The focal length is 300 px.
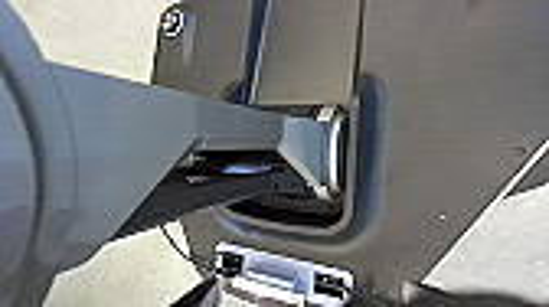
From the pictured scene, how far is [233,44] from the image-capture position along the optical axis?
1.686ft

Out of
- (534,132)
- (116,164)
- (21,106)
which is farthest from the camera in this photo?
(534,132)

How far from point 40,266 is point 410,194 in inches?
13.85

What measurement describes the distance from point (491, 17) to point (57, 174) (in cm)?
44.6

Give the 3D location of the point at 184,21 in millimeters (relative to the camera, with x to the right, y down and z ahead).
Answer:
(-170, -252, 562)

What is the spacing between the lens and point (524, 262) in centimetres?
53.5

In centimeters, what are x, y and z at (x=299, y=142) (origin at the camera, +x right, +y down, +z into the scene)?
(2.5, -1.2, 30.1)

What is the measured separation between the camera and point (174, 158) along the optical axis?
6.20 inches

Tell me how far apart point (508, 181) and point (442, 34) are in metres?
0.190

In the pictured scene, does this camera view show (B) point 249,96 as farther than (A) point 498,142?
Yes

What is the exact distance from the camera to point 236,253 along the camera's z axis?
0.470m

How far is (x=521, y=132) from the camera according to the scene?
1.055ft

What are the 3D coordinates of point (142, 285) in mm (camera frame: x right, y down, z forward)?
(-430, 433, 962)

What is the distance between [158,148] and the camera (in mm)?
148

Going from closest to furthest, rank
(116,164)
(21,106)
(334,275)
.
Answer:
(21,106) → (116,164) → (334,275)

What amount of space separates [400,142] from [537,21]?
0.195 meters

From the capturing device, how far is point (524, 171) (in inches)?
12.41

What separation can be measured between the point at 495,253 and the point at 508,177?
333 millimetres

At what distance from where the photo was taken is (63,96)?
109 millimetres

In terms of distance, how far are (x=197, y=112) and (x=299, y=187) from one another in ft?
0.663

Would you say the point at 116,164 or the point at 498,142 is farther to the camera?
the point at 498,142

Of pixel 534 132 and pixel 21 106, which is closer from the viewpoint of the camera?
pixel 21 106

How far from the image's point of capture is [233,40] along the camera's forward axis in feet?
1.690
